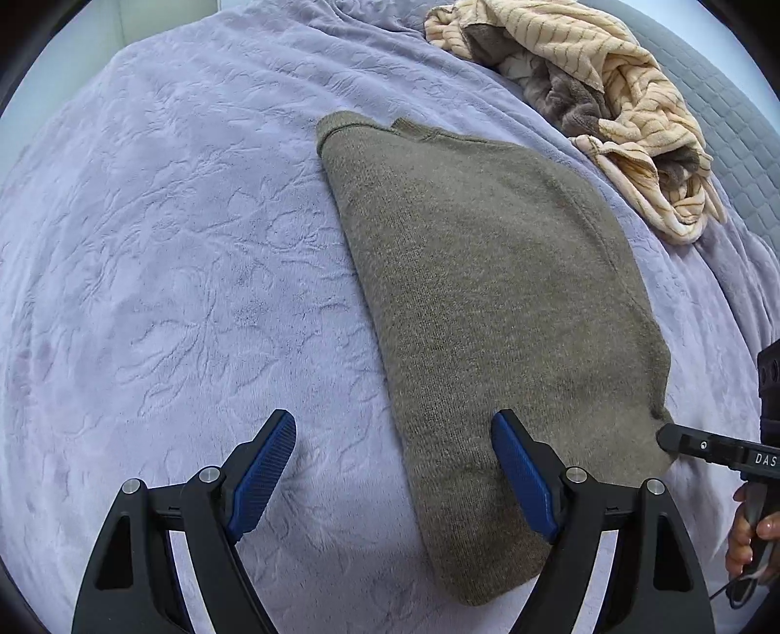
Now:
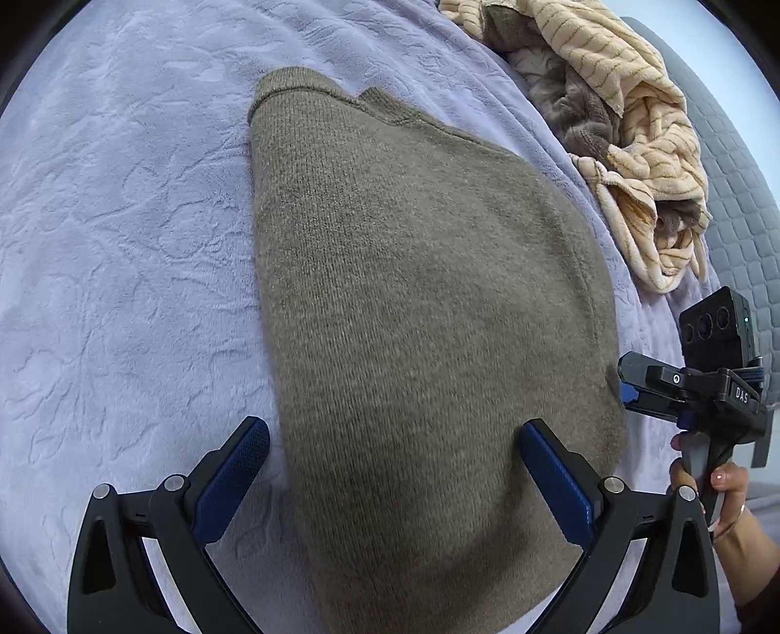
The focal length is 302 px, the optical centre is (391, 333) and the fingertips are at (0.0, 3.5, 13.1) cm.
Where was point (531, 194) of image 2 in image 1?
[533, 170]
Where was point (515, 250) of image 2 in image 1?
[527, 208]
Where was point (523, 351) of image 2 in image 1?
[546, 270]
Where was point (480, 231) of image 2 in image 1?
[497, 197]
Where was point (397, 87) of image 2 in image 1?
[415, 116]
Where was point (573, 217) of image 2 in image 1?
[571, 179]
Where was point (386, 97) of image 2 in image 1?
[410, 124]
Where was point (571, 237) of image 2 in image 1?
[570, 193]
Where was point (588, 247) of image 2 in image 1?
[588, 198]
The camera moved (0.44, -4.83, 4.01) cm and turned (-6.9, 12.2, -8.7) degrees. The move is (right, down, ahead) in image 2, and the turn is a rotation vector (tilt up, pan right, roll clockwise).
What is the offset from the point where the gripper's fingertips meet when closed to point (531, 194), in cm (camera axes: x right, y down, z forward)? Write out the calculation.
Match in image 1: (533, 170)
Lens distortion: too large to triangulate
Depth ≈ 14.2 cm
Right of the camera ≈ 7.8 cm
Down from the camera ≈ -7.7 cm
From the fingertips = (right, down, depth) - fingertips = (7.8, -7.7, 14.2) - (0.0, 3.5, 13.1) = (7.8, -11.2, 1.1) cm
Would closing now pinch that exact spot? no
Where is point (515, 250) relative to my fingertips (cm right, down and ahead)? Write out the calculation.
Match in image 1: (527, 208)
Lens distortion: too large to triangulate
Depth ≈ 12.9 cm
Right of the camera ≈ 5.8 cm
Down from the camera ≈ -3.9 cm
From the fingertips = (right, down, depth) - fingertips = (5.8, -3.9, 12.9) - (0.0, 3.5, 13.1) = (5.8, -7.4, -0.2) cm
Would closing now pinch that exact spot? no
